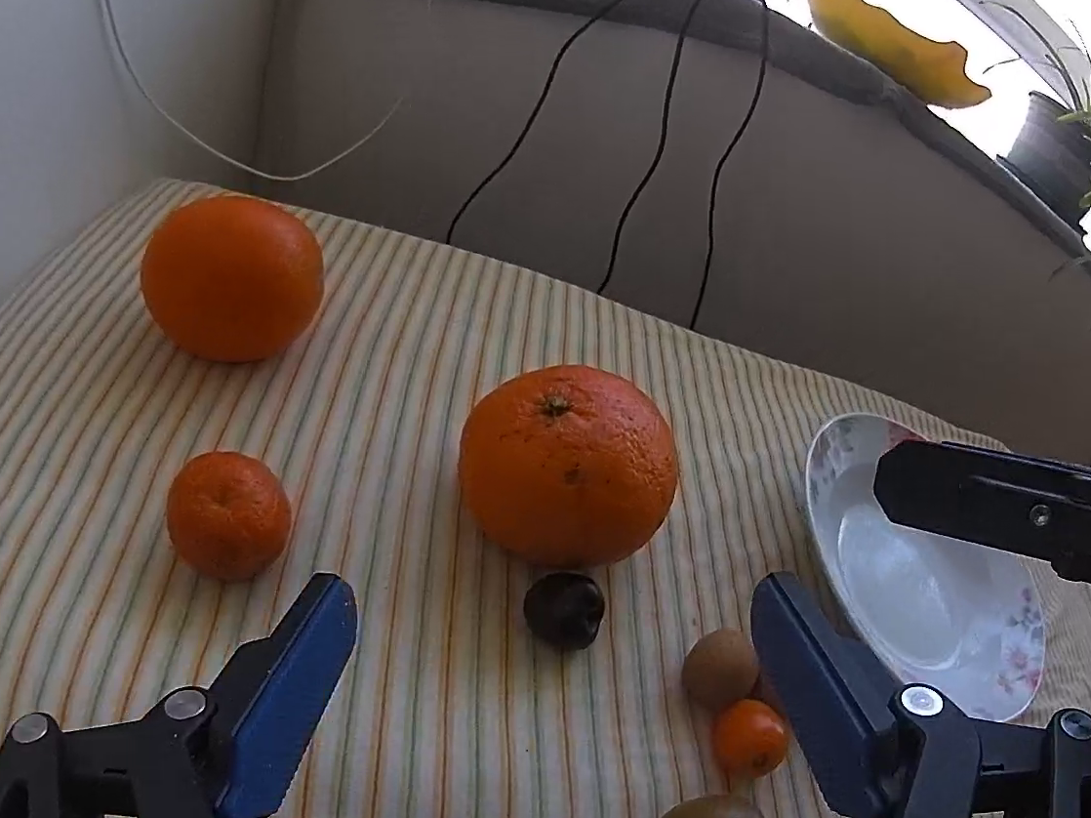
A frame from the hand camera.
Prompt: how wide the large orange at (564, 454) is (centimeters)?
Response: That'd be about 6.9 cm.

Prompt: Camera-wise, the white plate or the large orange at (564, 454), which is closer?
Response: The large orange is in front.

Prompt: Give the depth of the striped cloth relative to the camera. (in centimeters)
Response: Looks like 14.8 cm.

